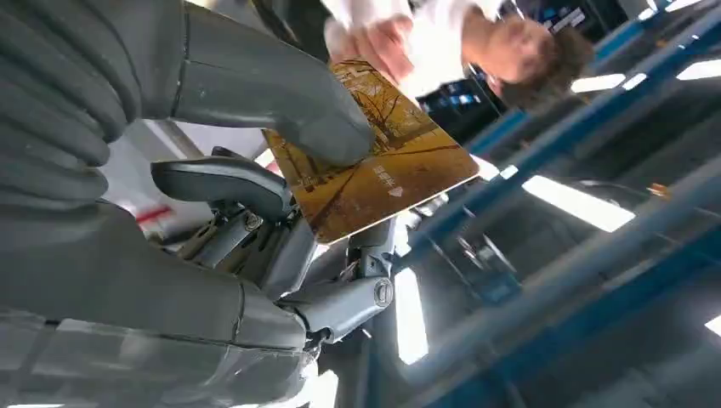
Prompt: I want to know how far the spot at (133, 160) is from the spot at (646, 229). Answer in feet. Leave out the unit.
Response: 9.6

Prompt: How far away from the viewer does the spot at (646, 229) sit? Answer in feet. Leave out the unit.
Response: 7.9

Prompt: the spot at (133, 160) further than 3 ft from cam
Answer yes or no.
Response: Yes

